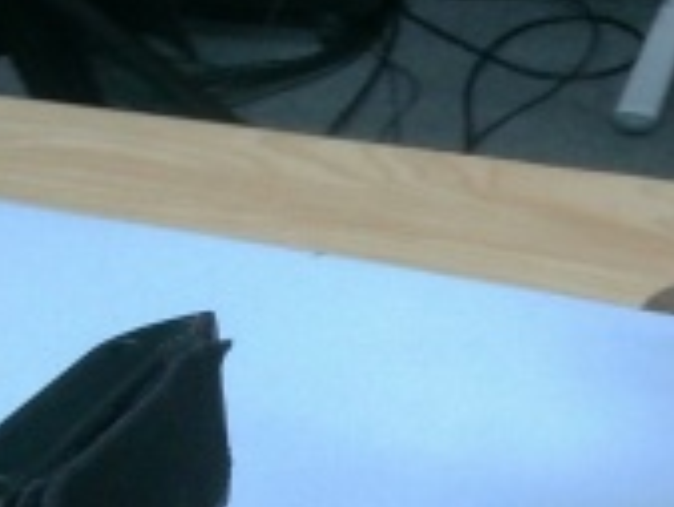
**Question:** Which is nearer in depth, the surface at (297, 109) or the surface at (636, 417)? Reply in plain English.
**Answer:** Should be the surface at (636, 417).

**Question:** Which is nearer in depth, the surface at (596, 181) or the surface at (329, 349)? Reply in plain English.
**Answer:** Should be the surface at (329, 349).

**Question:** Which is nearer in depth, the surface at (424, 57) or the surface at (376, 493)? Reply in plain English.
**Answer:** Should be the surface at (376, 493).

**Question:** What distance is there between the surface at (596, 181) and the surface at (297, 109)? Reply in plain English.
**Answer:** Straight line: 1271 millimeters.

